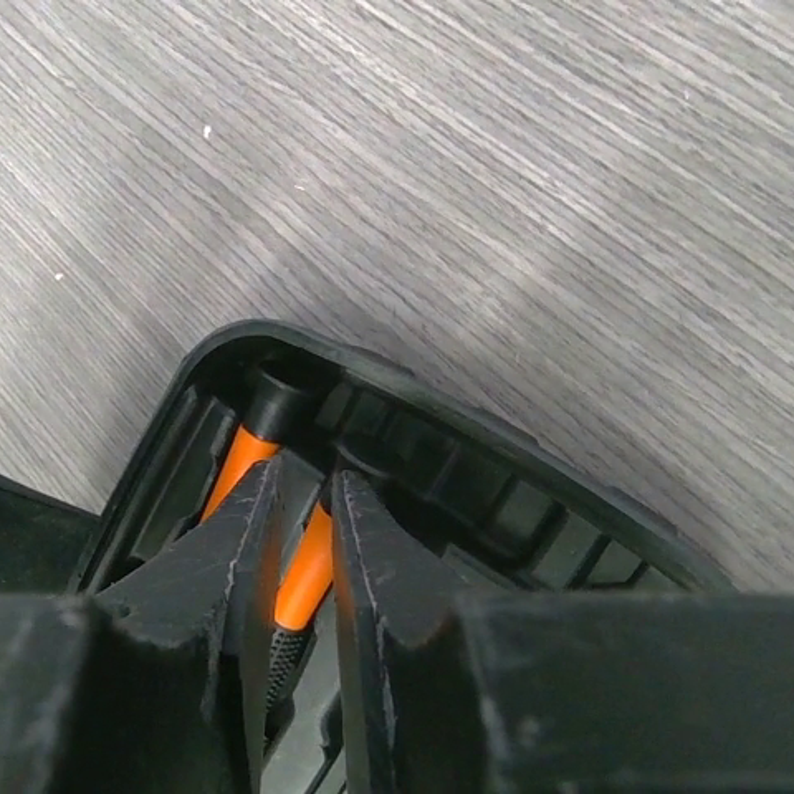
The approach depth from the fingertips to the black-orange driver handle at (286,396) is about 0.026 metres.
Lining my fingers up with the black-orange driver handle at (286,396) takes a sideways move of 0.004 metres to the left.
